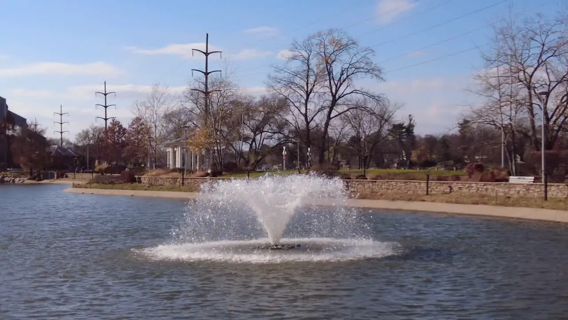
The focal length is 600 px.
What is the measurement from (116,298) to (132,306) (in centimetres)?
79

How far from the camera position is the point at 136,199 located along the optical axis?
46125 mm

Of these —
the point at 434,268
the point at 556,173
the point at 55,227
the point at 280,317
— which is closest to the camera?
the point at 280,317

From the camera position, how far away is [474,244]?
63.5 ft

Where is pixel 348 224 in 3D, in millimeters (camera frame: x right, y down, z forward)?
(2700, 2682, 25141)

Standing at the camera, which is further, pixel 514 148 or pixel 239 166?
pixel 239 166

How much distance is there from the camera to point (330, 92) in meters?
63.4

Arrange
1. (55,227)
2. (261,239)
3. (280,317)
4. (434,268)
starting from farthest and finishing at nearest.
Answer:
1. (55,227)
2. (261,239)
3. (434,268)
4. (280,317)

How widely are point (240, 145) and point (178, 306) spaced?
2646 inches

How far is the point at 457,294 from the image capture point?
1218cm

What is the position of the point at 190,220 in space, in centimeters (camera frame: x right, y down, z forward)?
(-410, 265, 2625)

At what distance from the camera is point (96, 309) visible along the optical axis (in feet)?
36.7

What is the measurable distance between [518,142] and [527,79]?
17.4 meters

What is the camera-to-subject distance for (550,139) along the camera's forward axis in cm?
4147

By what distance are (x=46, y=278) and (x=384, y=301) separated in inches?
312

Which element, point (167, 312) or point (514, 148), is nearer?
point (167, 312)

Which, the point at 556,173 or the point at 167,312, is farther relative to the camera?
the point at 556,173

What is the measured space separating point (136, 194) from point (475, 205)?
30.0m

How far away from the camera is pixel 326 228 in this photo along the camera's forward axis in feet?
75.6

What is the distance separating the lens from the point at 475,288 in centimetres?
1271

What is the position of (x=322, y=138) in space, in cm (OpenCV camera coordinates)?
(423, -237, 6631)

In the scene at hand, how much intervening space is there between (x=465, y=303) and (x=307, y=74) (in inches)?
2102

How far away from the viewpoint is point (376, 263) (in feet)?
50.9
